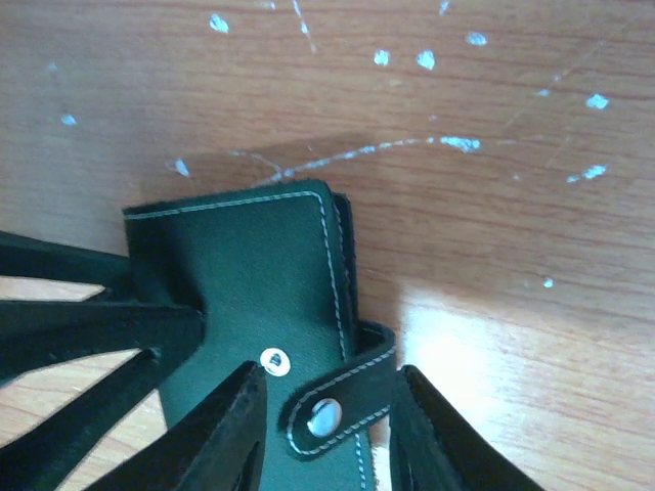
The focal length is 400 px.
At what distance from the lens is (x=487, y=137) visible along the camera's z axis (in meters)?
0.110

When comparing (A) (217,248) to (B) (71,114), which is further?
(B) (71,114)

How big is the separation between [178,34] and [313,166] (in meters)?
0.061

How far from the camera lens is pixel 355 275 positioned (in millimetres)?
126

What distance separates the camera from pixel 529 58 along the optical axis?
0.340 ft

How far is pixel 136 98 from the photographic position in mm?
135

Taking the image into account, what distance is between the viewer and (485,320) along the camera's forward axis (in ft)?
0.398

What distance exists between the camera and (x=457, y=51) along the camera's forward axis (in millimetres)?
107

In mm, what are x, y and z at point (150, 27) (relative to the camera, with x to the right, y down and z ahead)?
(-57, -70, 128)

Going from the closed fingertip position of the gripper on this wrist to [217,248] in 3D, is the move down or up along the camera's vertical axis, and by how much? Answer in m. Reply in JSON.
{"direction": "up", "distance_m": 0.031}

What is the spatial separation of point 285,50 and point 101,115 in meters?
0.071

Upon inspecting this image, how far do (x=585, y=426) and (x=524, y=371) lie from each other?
25 millimetres

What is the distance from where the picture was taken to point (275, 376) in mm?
121

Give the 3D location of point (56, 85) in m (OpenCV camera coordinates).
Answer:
(-0.097, -0.057, 0.142)

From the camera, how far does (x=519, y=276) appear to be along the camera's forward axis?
11.6 centimetres

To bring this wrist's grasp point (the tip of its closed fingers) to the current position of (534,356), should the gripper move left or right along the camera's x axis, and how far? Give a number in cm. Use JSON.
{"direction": "right", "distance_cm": 6.1}

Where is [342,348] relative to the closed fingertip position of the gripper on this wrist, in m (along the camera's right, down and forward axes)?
(0.003, -0.003, 0.018)

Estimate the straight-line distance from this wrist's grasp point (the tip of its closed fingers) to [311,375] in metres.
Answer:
0.024

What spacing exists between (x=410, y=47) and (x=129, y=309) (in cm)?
10.4

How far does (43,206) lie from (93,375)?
0.073m

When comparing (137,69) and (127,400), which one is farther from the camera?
(137,69)

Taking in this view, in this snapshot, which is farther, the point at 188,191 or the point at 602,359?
the point at 188,191

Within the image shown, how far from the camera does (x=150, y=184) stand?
0.462 feet

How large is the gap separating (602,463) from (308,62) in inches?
5.94

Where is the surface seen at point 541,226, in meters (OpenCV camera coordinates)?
(0.060, -0.005, 0.112)
